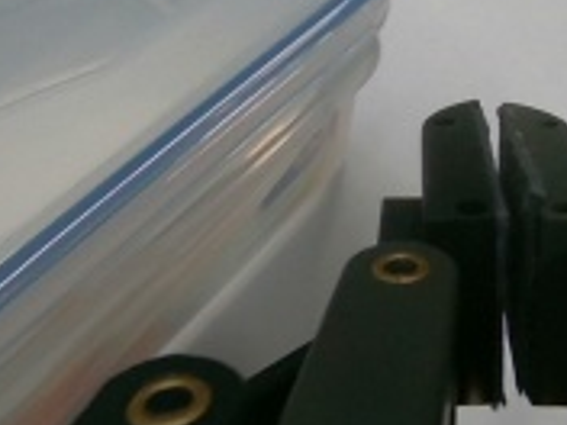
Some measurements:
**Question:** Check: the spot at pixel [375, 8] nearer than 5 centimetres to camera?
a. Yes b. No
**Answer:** b. No

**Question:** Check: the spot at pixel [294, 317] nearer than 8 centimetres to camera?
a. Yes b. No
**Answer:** b. No

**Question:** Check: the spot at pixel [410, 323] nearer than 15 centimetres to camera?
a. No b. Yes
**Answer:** b. Yes

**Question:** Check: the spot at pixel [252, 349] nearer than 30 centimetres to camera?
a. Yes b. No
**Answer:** a. Yes

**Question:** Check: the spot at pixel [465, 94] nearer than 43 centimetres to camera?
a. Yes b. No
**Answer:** a. Yes

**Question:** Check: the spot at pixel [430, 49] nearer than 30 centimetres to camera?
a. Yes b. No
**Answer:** a. Yes

